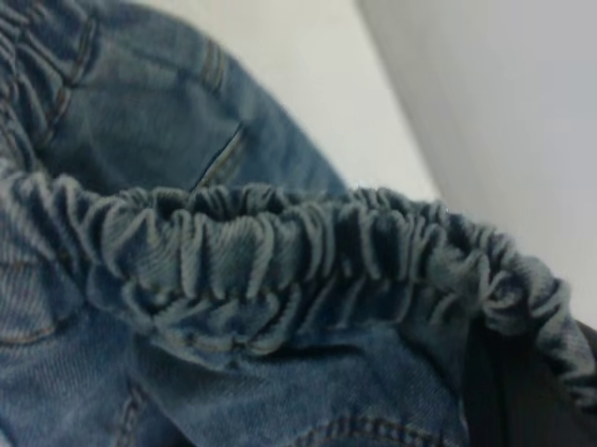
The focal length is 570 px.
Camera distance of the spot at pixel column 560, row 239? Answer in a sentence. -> In this image, the depth of the spot at pixel column 560, row 239 is roughly 50.6 cm.
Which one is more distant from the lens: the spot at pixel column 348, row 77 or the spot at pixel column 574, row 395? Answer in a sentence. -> Depth comparison of the spot at pixel column 348, row 77 and the spot at pixel column 574, row 395: the farther is the spot at pixel column 348, row 77.
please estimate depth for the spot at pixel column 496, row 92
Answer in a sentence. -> Along the camera's viewing axis, the spot at pixel column 496, row 92 is 43.0 cm out.
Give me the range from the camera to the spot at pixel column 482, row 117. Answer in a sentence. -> Relative to the camera, the spot at pixel column 482, row 117 sits at a depth of 44.0 cm.
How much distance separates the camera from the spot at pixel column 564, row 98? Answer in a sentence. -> The distance from the camera to the spot at pixel column 564, row 98 is 43.1 cm.
